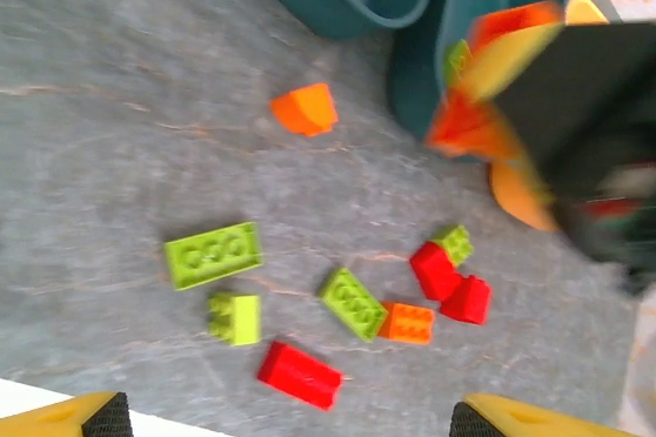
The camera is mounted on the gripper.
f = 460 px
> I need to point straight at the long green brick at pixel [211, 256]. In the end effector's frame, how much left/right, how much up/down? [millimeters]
It's 54 mm left and 72 mm down.
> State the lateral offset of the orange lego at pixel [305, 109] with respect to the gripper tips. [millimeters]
Maybe 9 mm right.
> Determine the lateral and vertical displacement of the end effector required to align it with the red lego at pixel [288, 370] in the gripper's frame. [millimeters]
It's 1 mm left and 158 mm down in the gripper's frame.
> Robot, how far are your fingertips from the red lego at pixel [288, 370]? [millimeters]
It measures 249 mm.
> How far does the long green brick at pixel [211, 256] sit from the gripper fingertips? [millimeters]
Around 226 mm, I'd say.
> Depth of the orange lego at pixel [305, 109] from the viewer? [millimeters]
Roughly 323 mm.
